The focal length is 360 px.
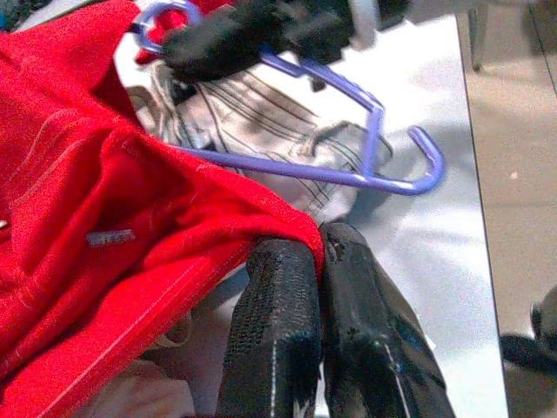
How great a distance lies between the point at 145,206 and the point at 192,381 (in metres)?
0.157

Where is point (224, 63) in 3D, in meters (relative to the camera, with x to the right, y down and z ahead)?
(-0.030, -0.081, 0.195)

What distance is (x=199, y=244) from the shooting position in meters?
0.103

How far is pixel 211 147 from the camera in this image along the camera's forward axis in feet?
0.863

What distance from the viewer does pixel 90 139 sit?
114 millimetres

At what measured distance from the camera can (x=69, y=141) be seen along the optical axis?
0.380 feet

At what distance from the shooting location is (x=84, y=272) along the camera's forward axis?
4.77 inches

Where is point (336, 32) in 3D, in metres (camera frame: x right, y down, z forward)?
(0.028, -0.088, 0.175)

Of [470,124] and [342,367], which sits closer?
[342,367]

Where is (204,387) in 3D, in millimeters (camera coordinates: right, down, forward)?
(-48, 115, 229)

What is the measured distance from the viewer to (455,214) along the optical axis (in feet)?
0.778

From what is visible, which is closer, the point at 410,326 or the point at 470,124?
the point at 410,326

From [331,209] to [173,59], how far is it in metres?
0.133

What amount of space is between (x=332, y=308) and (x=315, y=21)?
154 millimetres

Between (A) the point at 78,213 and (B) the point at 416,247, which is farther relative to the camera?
(B) the point at 416,247

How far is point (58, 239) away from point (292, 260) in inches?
3.52

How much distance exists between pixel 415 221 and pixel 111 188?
0.197 meters

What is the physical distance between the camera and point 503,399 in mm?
175

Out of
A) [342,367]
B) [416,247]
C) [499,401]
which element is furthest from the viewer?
[416,247]

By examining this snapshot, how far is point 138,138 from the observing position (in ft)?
0.370

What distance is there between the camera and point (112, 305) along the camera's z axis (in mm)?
114

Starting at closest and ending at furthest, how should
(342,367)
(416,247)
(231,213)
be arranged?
1. (342,367)
2. (231,213)
3. (416,247)

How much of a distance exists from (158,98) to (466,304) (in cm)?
25.8
